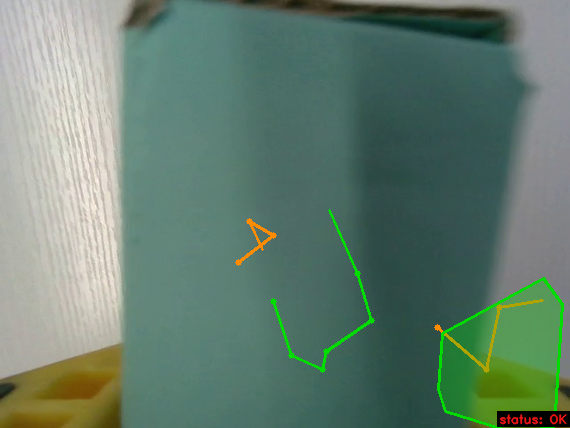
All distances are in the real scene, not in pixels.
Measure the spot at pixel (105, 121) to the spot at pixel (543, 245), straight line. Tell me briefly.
Roughly 18.4 cm.

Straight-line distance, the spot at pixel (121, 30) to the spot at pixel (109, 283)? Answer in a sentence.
That's roughly 9.5 cm.

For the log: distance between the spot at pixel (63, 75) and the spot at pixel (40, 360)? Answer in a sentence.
It comes to 11.3 cm.

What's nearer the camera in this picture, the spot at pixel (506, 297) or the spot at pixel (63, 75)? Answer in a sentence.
The spot at pixel (63, 75) sits closer.

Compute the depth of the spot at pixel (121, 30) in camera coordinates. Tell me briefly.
Around 12.3 cm.

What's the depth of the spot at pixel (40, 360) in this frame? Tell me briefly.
Close to 14.1 cm.

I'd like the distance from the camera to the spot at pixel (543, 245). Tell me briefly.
About 14.6 cm.

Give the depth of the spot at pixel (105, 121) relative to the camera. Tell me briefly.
Estimated at 12.8 cm.

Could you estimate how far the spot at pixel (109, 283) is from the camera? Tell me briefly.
Roughly 13.8 cm.

